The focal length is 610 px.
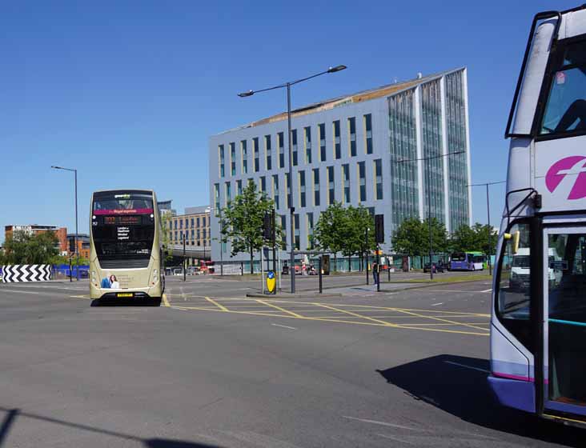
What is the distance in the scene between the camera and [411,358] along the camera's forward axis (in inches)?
429

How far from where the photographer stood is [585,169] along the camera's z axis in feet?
18.5

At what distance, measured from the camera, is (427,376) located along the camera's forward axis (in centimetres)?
923

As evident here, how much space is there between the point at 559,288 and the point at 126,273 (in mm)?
19553

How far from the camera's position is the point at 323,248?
74375mm

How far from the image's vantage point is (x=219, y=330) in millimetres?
15625

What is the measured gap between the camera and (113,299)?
28375mm

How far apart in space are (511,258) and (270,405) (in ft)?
11.0

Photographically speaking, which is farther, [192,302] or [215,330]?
[192,302]

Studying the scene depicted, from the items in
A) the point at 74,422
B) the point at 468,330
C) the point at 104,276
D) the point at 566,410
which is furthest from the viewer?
the point at 104,276

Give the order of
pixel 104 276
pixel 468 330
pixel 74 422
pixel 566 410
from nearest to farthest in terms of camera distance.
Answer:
pixel 566 410 → pixel 74 422 → pixel 468 330 → pixel 104 276

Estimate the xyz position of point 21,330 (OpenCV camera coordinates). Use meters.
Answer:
(-7.09, 2.79, 16.00)

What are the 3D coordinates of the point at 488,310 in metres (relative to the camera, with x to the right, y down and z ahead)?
(6.76, 3.00, 21.17)

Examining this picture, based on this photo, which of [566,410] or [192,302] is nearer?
[566,410]

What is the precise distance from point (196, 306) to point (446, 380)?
1690 cm

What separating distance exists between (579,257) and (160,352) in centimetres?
840

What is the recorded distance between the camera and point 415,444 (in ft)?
18.9

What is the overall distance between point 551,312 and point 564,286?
277 millimetres

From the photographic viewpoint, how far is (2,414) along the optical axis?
705 centimetres

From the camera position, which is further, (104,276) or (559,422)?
(104,276)

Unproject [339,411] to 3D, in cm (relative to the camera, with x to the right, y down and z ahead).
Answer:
(53, 217, 708)

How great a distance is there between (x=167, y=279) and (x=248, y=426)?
59086 mm

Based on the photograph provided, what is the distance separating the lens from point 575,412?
560 cm
